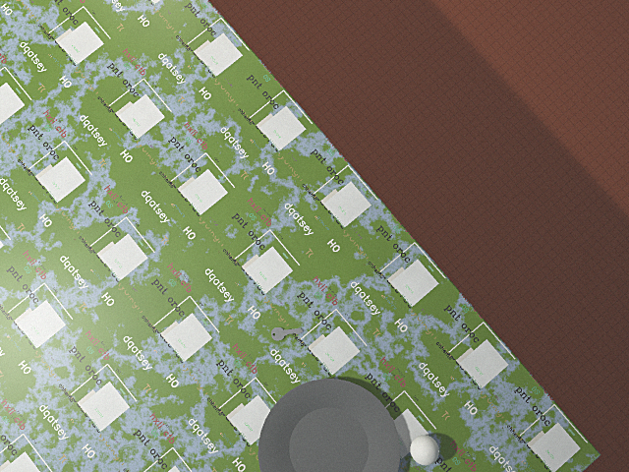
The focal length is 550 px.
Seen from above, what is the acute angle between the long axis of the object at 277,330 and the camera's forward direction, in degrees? 84
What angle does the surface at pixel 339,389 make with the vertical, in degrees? 70
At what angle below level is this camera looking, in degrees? 84
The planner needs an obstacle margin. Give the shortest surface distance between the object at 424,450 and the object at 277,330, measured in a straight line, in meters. 0.22
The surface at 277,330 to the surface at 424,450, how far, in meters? 0.26
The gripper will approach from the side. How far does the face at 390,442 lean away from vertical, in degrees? 70
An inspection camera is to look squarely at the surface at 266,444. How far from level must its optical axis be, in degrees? 71
